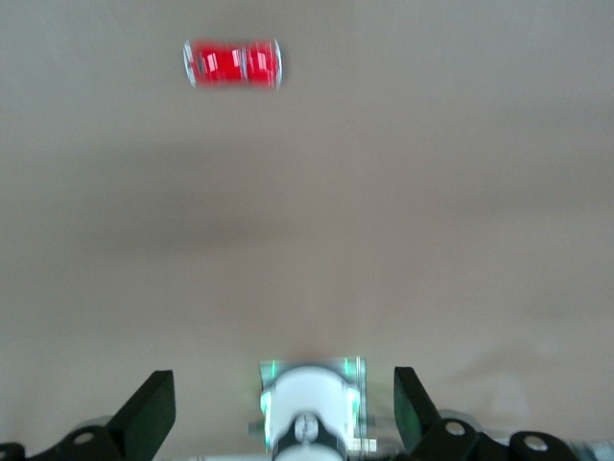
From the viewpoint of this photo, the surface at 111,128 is forty-nine centimetres away.
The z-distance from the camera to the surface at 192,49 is forty-five centimetres.
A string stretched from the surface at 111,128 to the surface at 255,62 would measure twenty-one centimetres.
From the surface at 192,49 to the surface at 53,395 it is sixty-seven centimetres.
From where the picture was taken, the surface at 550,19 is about forty-four centimetres away.
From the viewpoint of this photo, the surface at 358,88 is forty-seven centimetres away.
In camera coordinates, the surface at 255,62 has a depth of forty-six centimetres.
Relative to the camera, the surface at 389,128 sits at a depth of forty-nine centimetres.
